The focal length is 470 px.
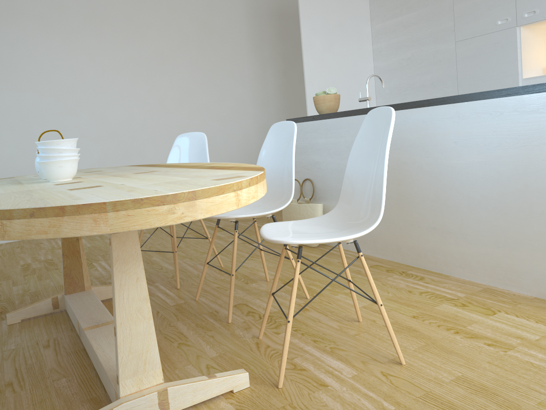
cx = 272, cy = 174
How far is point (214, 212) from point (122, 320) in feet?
1.88

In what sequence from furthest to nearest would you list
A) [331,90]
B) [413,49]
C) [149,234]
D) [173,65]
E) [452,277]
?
[173,65]
[413,49]
[149,234]
[331,90]
[452,277]

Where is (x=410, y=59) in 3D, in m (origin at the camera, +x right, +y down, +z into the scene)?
(1.42, -1.20, 4.90)

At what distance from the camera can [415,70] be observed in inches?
191

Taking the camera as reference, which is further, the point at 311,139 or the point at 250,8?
the point at 250,8

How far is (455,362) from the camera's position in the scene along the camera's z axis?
5.33 ft

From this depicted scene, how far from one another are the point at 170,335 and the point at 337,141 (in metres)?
1.73

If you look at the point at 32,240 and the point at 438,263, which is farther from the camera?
the point at 32,240

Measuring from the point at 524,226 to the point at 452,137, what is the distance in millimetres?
555

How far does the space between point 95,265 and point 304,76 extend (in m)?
2.74

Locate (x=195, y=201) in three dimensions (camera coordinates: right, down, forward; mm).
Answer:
(-168, 57, 1027)

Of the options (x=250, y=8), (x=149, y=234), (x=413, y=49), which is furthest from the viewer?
(x=250, y=8)

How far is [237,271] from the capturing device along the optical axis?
9.73 feet

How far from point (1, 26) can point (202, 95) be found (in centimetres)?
218

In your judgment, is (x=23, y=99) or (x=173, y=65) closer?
(x=23, y=99)

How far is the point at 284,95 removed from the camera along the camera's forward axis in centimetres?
635

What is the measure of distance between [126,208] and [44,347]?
147 centimetres

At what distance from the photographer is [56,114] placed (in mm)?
4929

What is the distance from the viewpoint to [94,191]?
1188 millimetres

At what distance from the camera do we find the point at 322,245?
3464mm

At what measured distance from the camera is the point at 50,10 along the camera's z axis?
4877mm

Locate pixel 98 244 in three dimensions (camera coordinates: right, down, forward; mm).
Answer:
(-1569, 619, 4239)

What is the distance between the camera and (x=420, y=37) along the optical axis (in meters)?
4.75
